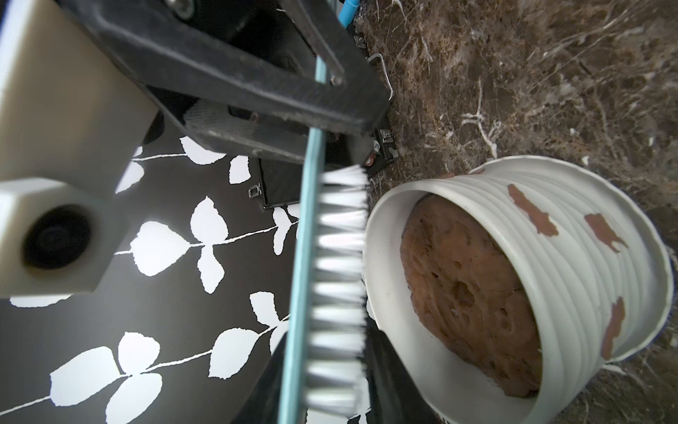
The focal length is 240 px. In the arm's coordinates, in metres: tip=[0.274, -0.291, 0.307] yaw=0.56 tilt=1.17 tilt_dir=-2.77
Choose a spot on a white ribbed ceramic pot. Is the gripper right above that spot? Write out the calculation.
White ribbed ceramic pot: pixel (587, 255)
Where the gripper would land: (538, 263)
Error right in the picture ≈ 0.006 m
Error up in the picture ≈ -0.001 m
Picture right, in the arm's axes = (cos(yaw), sin(yaw)) = (cos(0.56), sin(0.56)) = (0.847, 0.531)
Picture up, in the arm's axes = (-sin(yaw), cos(yaw)) = (-0.531, 0.847)
Move = error right × picture right + error up × picture up = 0.006 × (0.847, 0.531) + (-0.001) × (-0.531, 0.847) = (0.006, 0.002) m
Goal = tip + move = (0.274, -0.291) + (0.006, 0.002) = (0.280, -0.289) m
Distance to move = √(0.006² + 0.002²) = 0.006 m
Lined up (within 0.02 m)? 0.006 < 0.02, so yes
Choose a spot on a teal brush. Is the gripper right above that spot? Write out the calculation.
Teal brush: pixel (316, 378)
Where the gripper would land: (538, 263)
Error right in the picture ≈ 0.021 m (as if seen from straight overhead; perspective puts the point's pixel left of the landing spot)
Error up in the picture ≈ 0.013 m (as if seen from straight overhead; perspective puts the point's pixel below the landing spot)
Picture right, in the arm's axes = (cos(yaw), sin(yaw)) = (cos(0.56), sin(0.56)) = (0.847, 0.531)
Picture up, in the arm's axes = (-sin(yaw), cos(yaw)) = (-0.531, 0.847)
Move = error right × picture right + error up × picture up = 0.021 × (0.847, 0.531) + 0.013 × (-0.531, 0.847) = (0.011, 0.022) m
Goal = tip + move = (0.274, -0.291) + (0.011, 0.022) = (0.285, -0.269) m
Distance to move = √(0.011² + 0.022²) = 0.025 m
Lined up (within 0.02 m)? 0.025 ≥ 0.02, so no
